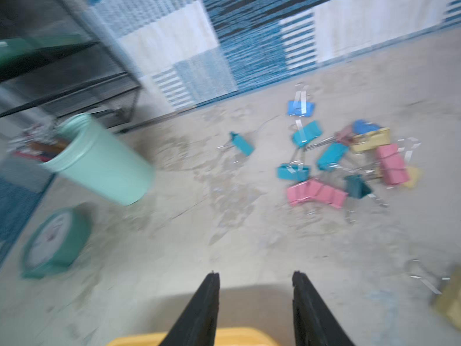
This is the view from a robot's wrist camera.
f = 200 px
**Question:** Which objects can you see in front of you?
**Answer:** Binder clips, a cup, a roll of tape, a dark rack, a blue and white patterned cloth or mat, and part of a yellow object

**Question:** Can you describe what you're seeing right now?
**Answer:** A pile of colourful binder clips lies on a grey surface, with a pale green cup, a roll of tape and part of a yellow object around it, and two dark gripper fingers at the bottom edge.

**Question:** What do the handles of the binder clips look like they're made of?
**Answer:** Metal wire

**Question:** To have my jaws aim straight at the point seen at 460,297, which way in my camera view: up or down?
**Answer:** down

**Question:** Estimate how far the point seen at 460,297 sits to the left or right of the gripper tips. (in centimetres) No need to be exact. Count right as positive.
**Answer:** 20

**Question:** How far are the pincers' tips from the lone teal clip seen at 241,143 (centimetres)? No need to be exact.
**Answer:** 30

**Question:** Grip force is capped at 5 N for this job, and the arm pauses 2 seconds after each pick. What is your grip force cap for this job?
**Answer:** 5 N

